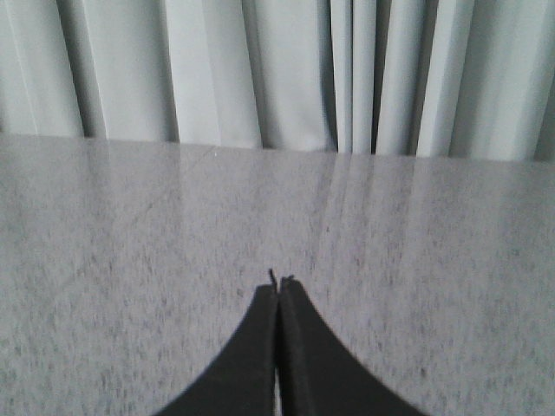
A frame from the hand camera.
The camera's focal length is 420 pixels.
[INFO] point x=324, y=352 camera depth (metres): 0.079
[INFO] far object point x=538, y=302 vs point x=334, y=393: point x=538, y=302
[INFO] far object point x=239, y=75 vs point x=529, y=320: point x=239, y=75
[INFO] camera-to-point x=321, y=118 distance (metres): 0.631
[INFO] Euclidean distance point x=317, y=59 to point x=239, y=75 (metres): 0.113
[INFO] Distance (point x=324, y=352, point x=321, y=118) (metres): 0.574
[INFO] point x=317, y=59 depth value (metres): 0.594
